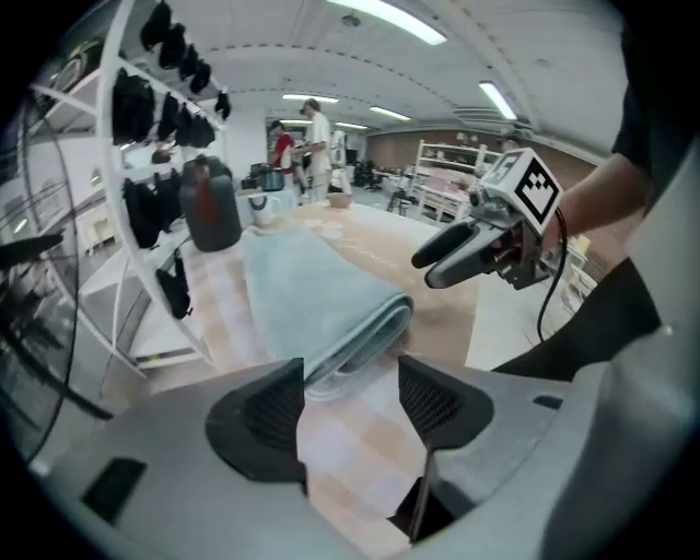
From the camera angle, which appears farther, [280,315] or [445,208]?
[445,208]

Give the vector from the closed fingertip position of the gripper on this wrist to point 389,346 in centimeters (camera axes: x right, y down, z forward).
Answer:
(3.8, 3.1, 8.0)

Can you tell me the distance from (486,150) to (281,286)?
486.2 centimetres

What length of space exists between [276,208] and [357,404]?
1.860 feet

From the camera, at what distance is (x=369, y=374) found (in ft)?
0.53

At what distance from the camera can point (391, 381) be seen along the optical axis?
0.508ft

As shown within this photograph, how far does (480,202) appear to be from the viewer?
0.16 m

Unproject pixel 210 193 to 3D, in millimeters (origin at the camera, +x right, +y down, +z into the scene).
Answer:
(-271, -162, 239)

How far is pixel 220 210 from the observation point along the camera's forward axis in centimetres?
30.3

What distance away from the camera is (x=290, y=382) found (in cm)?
7.0

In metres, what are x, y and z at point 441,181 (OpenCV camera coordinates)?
(1.365, -1.478, 2.148)

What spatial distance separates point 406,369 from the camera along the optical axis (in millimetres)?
81

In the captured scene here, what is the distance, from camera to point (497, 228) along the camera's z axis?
13.9cm

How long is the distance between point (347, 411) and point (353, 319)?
0.09 m

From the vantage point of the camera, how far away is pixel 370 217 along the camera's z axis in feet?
1.95

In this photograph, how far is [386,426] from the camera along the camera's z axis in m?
0.12

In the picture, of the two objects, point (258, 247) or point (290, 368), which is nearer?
point (290, 368)

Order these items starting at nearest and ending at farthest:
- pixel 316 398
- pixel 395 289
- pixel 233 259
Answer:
pixel 316 398 → pixel 395 289 → pixel 233 259

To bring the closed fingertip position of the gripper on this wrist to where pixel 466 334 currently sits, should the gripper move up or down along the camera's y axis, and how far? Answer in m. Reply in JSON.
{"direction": "down", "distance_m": 0.030}

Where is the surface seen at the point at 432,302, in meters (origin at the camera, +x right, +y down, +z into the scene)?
(0.134, 0.042, 0.258)

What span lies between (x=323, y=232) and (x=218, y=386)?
0.44 m

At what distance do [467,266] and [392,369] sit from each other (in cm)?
13.9

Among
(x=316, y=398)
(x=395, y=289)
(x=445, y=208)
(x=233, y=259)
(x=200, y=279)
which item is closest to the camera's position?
(x=316, y=398)

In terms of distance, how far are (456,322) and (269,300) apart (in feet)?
0.84

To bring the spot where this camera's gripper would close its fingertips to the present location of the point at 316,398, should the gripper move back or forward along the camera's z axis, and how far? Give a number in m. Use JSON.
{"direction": "forward", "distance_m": 0.026}

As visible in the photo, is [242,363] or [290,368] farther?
[242,363]

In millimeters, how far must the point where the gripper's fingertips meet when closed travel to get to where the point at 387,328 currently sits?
90
